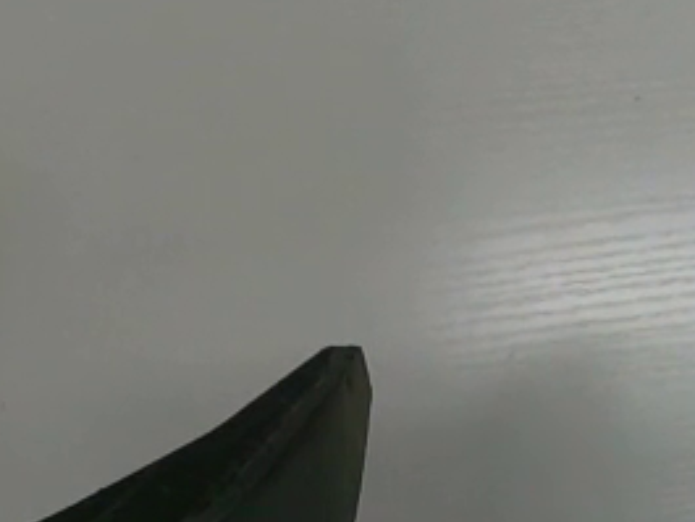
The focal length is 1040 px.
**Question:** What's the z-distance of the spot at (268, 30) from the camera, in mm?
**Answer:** The spot at (268, 30) sits about 380 mm away.

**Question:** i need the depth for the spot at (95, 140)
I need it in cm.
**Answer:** Close to 38.9 cm.

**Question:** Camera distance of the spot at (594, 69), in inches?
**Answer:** Estimated at 14.0 in.

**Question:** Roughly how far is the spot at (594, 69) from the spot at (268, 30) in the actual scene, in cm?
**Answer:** Looks like 11.7 cm.

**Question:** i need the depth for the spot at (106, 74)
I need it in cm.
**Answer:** Its depth is about 39.0 cm.

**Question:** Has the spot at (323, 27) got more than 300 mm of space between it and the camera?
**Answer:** yes

